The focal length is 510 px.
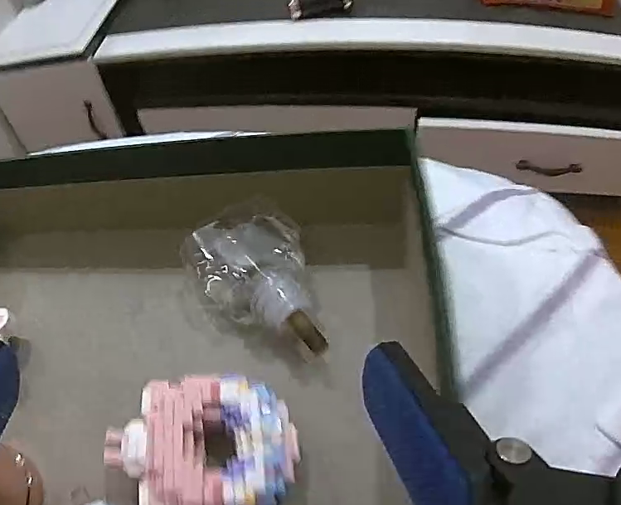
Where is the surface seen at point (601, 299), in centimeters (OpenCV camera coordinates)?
(13.4, 2.3, 20.5)

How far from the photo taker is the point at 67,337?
0.691 feet

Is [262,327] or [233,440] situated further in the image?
[262,327]

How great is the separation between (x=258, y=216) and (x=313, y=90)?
0.80 metres

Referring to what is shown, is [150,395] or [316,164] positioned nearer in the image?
[150,395]

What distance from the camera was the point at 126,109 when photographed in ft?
3.38

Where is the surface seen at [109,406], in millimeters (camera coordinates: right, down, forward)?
(-79, 65, 192)

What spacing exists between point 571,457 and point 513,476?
0.12 meters

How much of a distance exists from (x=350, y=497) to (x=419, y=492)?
0.09m

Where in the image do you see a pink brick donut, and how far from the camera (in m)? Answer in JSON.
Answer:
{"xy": [213, 448], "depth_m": 0.159}

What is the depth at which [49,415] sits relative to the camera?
18.9 centimetres

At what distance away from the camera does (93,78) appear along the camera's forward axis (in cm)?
94.6

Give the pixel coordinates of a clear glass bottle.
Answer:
[253, 281]

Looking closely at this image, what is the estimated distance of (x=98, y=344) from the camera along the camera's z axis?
20.9cm

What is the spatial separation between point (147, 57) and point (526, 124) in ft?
2.48

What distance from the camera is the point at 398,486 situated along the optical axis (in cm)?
17.1

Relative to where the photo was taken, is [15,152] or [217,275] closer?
[217,275]

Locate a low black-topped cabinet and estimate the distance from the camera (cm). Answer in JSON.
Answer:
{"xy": [371, 37], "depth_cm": 86.8}

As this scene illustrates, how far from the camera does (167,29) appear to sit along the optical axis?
94.2 centimetres

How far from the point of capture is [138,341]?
209mm
